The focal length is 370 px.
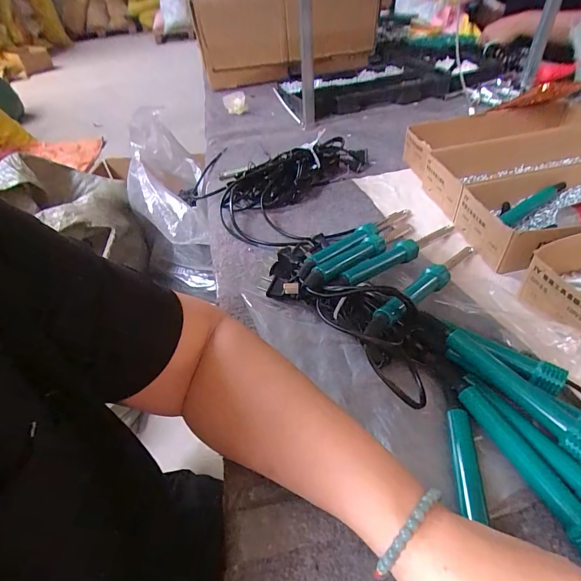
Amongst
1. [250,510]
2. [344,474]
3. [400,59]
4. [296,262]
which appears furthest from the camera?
[400,59]

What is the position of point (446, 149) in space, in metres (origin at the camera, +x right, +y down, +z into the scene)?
(0.229, -0.207, 0.536)

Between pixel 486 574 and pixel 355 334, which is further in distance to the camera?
pixel 355 334

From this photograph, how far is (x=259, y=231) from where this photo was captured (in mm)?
518

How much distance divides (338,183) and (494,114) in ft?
0.930

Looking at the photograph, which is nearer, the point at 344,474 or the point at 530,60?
the point at 344,474

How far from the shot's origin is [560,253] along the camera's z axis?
36.1cm

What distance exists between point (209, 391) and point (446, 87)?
839 millimetres

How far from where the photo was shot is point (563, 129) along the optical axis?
522 millimetres

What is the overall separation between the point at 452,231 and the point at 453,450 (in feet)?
0.945

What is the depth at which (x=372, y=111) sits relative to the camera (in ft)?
2.668

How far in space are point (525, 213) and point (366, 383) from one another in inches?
11.82

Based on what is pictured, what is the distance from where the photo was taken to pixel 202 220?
58.7cm

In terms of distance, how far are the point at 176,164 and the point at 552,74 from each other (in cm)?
83.4

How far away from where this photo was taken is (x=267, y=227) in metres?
0.520

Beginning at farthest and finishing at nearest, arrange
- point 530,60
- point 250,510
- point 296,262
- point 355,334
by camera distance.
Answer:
1. point 530,60
2. point 296,262
3. point 355,334
4. point 250,510

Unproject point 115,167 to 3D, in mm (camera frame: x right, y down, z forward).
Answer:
(-573, -401, 1194)

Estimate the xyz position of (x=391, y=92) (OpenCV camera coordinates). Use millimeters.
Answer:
(223, -438, 807)

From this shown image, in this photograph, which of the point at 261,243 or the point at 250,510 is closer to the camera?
the point at 250,510

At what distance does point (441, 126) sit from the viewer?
59.3 cm

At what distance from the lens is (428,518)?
0.184 meters

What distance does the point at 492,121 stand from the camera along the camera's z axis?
24.02 inches

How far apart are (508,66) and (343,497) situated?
3.306 ft
